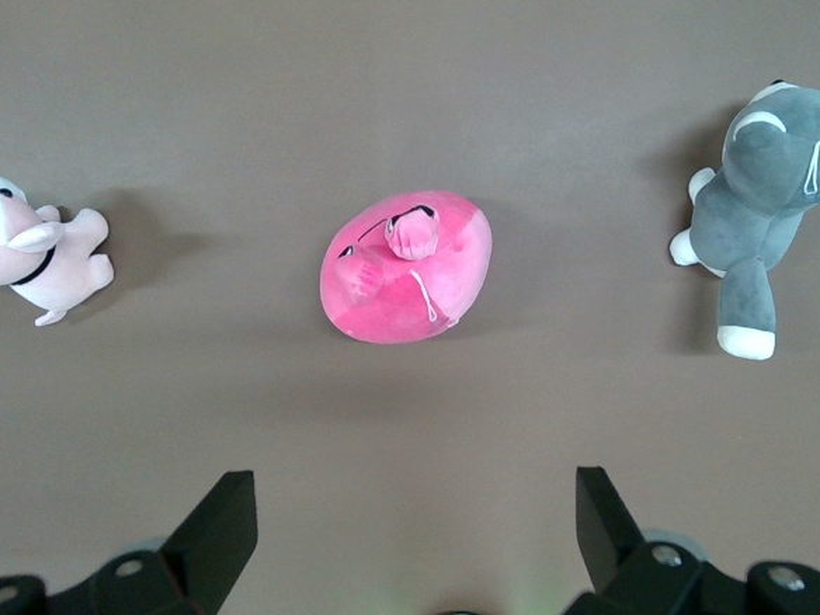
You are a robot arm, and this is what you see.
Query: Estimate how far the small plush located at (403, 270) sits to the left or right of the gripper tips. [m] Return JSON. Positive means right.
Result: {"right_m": -0.030}
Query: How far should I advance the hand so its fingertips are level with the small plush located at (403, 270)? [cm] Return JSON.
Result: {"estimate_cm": 33.5}
